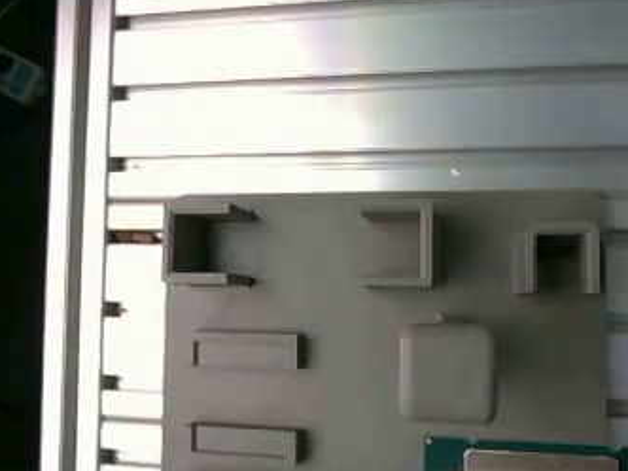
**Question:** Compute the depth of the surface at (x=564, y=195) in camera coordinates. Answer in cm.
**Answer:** The estimated depth of the surface at (x=564, y=195) from the camera is 35 centimeters.

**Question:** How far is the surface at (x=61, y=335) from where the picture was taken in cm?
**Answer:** The surface at (x=61, y=335) is at a depth of 40 centimeters.

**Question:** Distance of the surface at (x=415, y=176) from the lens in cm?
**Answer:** The surface at (x=415, y=176) sits 37 centimeters from the camera.

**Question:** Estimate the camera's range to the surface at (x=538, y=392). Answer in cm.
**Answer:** The distance between the lens and the surface at (x=538, y=392) is 35 centimeters.

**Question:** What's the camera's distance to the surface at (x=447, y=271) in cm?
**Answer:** The estimated depth of the surface at (x=447, y=271) from the camera is 36 centimeters.

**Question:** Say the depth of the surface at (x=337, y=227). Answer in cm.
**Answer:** The z-distance from the camera to the surface at (x=337, y=227) is 37 centimeters.

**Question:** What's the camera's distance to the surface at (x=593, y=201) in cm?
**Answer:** Looking through the camera, the surface at (x=593, y=201) is about 35 centimeters away.

